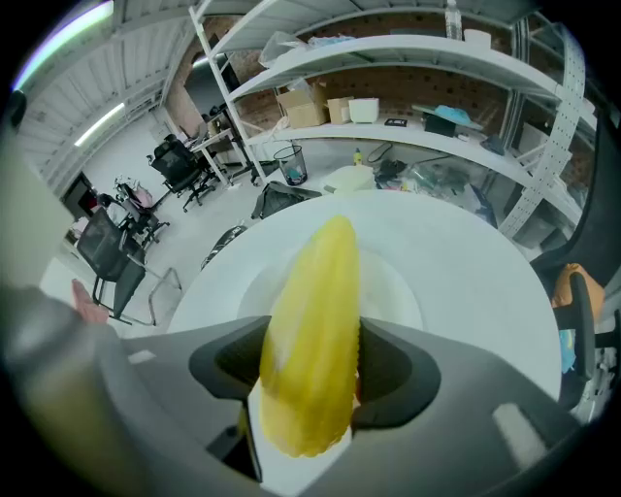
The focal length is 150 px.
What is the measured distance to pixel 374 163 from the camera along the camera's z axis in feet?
3.355

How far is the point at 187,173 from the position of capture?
1663mm

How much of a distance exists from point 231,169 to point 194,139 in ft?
4.705

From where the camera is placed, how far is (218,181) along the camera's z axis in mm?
2216

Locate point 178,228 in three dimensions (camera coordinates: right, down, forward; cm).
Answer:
(-194.8, -23.2, 164.5)

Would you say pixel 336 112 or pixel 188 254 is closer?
pixel 336 112

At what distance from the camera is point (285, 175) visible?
110.9 cm

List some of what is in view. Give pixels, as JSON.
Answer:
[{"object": "corn cob", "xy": [316, 319]}, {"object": "plate", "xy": [393, 290]}]

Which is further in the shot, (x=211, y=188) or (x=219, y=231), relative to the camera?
(x=211, y=188)

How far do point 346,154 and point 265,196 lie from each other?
2.910 feet

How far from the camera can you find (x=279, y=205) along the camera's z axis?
113.5cm

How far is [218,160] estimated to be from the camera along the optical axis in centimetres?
261.0

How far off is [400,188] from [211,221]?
6.114ft

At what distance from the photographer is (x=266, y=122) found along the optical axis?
57.79 inches

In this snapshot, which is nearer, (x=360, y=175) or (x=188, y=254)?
(x=360, y=175)

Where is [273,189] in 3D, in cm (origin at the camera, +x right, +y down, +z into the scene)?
(-38.4, -52.6, 131.7)

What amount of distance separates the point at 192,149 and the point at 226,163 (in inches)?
39.26

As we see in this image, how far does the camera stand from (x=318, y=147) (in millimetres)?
1378
